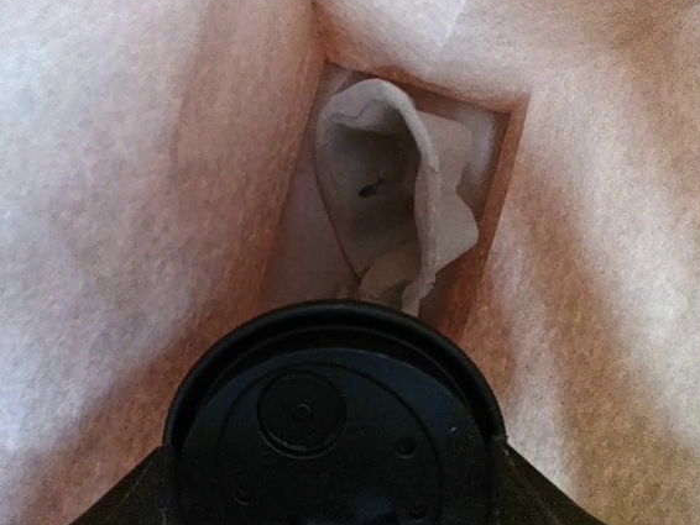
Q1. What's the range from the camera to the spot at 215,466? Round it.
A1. approx. 0.09 meters

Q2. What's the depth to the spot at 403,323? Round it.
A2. approx. 0.10 meters

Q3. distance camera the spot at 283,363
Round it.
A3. approx. 0.09 meters

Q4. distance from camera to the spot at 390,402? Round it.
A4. approx. 0.09 meters

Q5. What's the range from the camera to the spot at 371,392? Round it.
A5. approx. 0.09 meters

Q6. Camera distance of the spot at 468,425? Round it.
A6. approx. 0.09 meters

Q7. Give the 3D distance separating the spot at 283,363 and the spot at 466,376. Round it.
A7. approx. 0.04 meters

